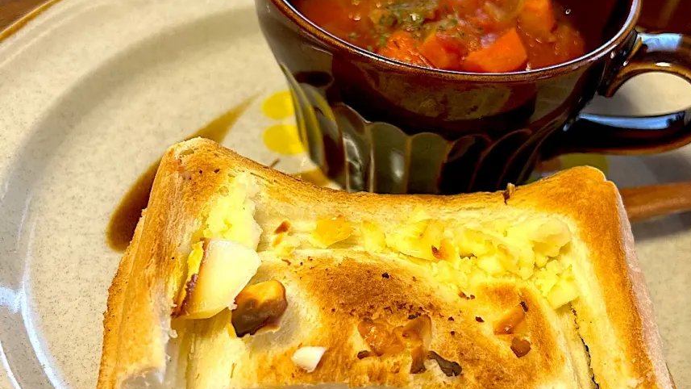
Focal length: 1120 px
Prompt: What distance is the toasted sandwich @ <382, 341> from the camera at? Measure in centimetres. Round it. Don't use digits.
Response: twenty-eight centimetres

